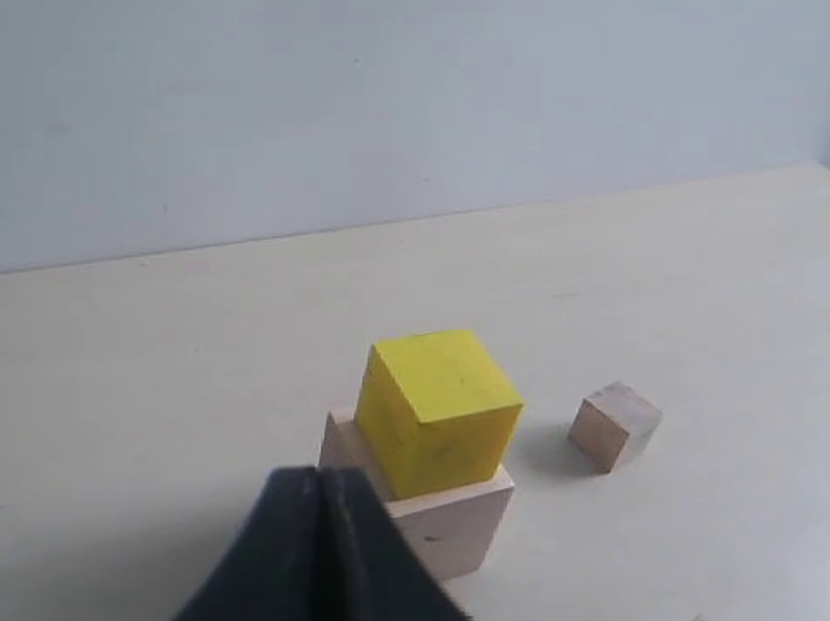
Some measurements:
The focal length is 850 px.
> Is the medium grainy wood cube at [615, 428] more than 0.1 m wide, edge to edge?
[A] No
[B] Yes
A
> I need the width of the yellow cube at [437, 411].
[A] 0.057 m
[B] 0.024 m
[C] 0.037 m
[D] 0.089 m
D
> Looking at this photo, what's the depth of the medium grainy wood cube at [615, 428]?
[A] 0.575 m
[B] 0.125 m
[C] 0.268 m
A
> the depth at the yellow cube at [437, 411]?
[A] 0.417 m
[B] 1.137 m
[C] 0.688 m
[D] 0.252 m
A
